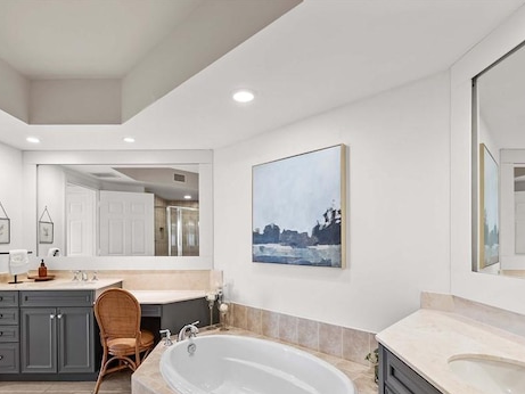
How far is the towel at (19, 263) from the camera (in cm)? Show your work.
Endpoints: (18, 249), (18, 274)
Physical size ≈ 25.2 cm
Size in pixels = 274 − 249 = 25 px
Focal length ≈ 320 px
Distance = focal length × physical size / size in pixels = 320 × 25.2 / 25 = 322.6 cm
